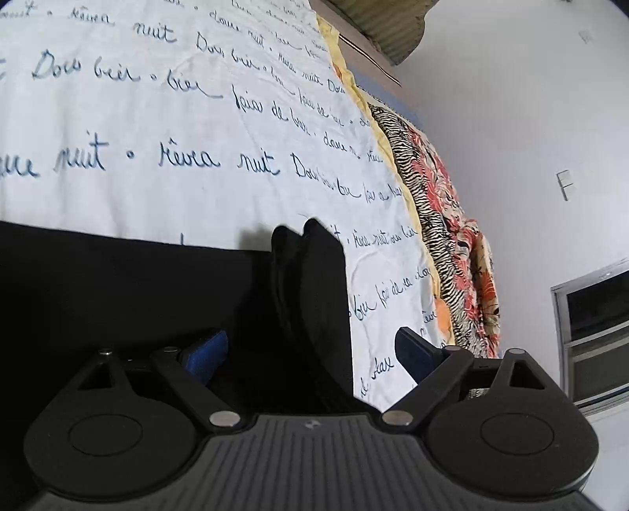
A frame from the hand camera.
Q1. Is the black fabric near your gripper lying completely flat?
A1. No, part of it is bunched up into a raised fold between your fingers.

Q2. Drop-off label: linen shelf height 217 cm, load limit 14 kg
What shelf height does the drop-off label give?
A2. 217 cm

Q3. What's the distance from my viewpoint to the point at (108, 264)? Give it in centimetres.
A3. 11.1 centimetres

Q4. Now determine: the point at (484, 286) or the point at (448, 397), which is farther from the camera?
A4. The point at (484, 286)

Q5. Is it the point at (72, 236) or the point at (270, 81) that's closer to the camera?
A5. The point at (72, 236)

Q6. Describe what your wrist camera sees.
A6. Your dark gripper is over a bed with a yellow-edged white sheet covered in blue script, and a piece of black fabric lies on the sheet by your fingers. A patterned blanket is bunched along the far side of the bed. Beyond it are a plain pale wall with a light switch and a window with dark panes.

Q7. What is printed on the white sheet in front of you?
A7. Blue cursive handwriting-style words

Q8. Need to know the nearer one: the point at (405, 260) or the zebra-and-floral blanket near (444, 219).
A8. The point at (405, 260)

